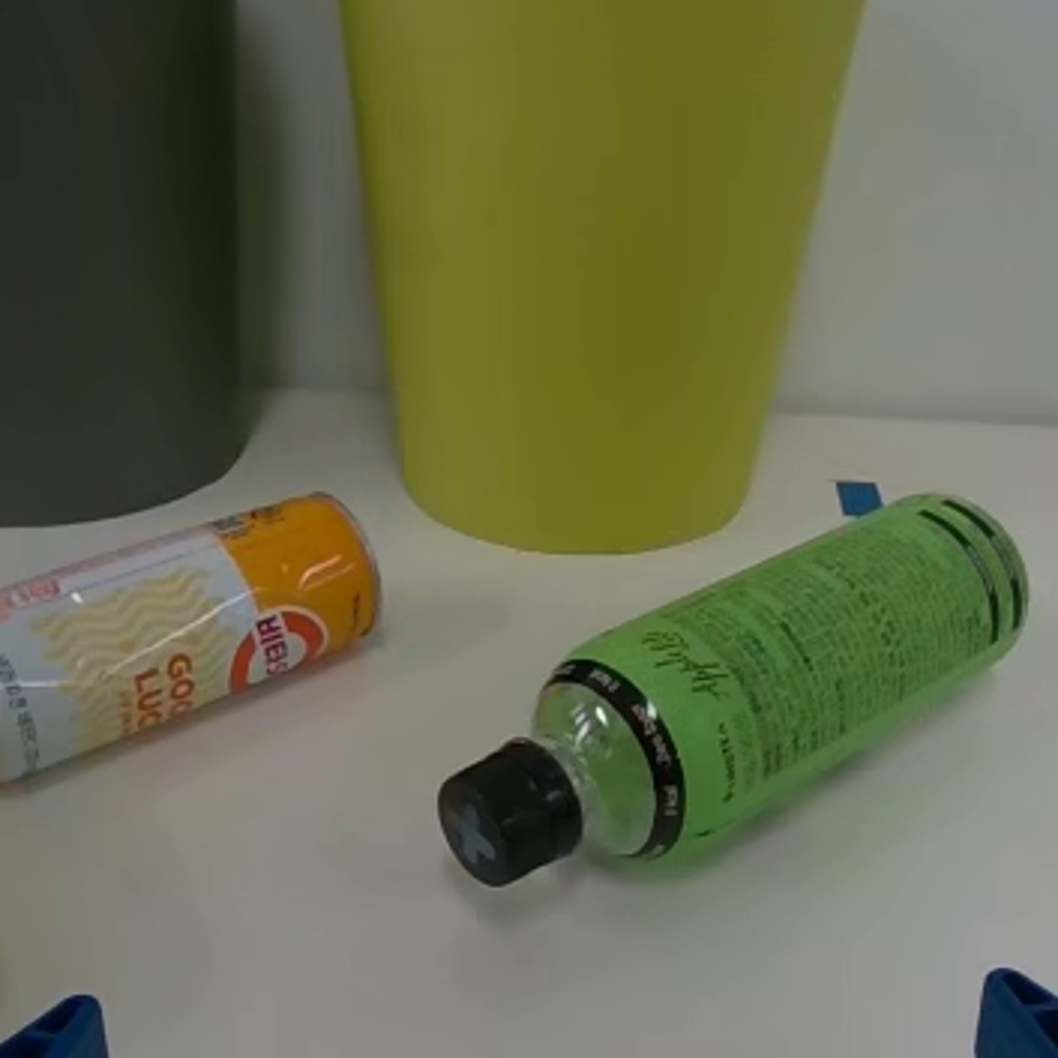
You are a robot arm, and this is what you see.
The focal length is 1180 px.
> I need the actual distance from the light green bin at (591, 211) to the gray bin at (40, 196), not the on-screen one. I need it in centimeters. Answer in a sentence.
The real-world distance between the light green bin at (591, 211) and the gray bin at (40, 196) is approximately 20 centimetres.
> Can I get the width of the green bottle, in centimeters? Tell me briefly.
Edge to edge, the green bottle spans 6 centimetres.
